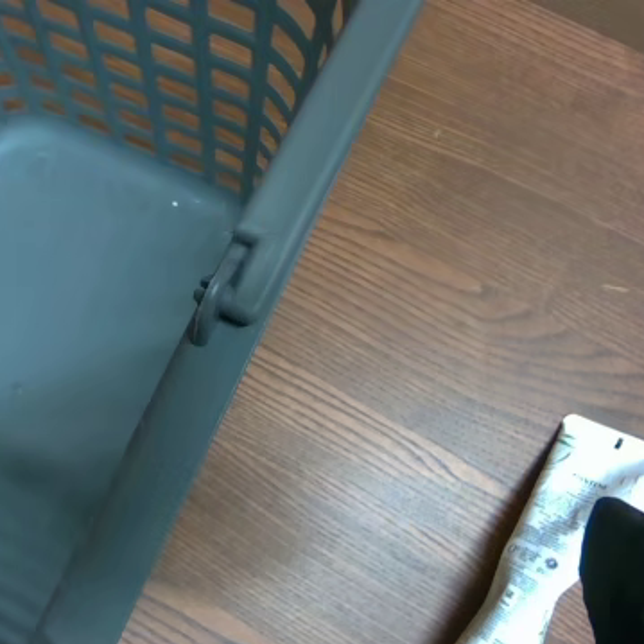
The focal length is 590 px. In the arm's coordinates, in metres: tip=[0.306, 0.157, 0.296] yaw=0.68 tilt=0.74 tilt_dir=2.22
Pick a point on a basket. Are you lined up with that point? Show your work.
Basket: at (11, 180)
Going straight down, the gripper lands at: (254, 502)
Gap right in the picture ≈ -0.179 m
Gap up in the picture ≈ 0.221 m
Picture right, in the arm's axes = (cos(yaw), sin(yaw)) = (cos(0.68), sin(0.68)) = (0.778, 0.629)
Picture up, in the arm's axes = (-sin(yaw), cos(yaw)) = (-0.629, 0.778)
Move = gap right × picture right + gap up × picture up = -0.179 × (0.778, 0.629) + 0.221 × (-0.629, 0.778) = (-0.278, 0.059) m
Target = tip + move = (0.306, 0.157) + (-0.278, 0.059) = (0.028, 0.216) m
Length of the move = √((-0.278)² + 0.059²) = 0.284 m
Lined up (within 0.02 m)? 0.284 ≥ 0.02, so no
